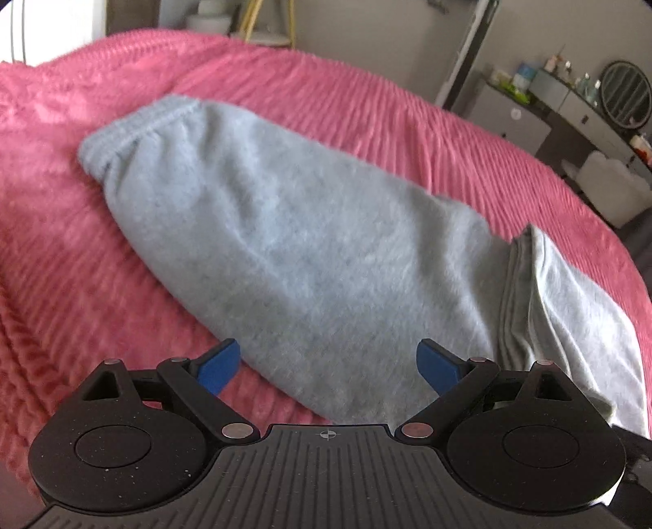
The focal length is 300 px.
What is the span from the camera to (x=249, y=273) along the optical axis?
18.2cm

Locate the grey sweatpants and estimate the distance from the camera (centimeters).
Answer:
(292, 243), 20.8 centimeters

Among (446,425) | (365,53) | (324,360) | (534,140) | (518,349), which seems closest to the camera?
(446,425)

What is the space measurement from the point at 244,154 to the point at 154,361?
0.169m

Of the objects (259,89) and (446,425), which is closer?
(446,425)

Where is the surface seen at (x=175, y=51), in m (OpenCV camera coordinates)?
(-0.298, -0.425, 0.426)

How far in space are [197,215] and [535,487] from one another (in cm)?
21.0

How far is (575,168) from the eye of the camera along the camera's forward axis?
107.7 cm

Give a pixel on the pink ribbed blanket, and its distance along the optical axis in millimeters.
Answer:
(366, 106), 417 millimeters

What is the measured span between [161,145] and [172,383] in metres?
0.199

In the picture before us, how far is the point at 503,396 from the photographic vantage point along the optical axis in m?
0.079

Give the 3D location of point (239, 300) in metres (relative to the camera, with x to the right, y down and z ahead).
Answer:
(-0.052, 0.019, 0.172)

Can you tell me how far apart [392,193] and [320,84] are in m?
0.307

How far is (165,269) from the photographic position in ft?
0.521

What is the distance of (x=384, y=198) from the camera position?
0.253m

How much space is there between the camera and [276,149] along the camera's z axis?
25.2 cm

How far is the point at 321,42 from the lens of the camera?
1458 millimetres

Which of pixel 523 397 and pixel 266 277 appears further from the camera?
pixel 266 277

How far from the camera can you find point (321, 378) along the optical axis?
165 millimetres
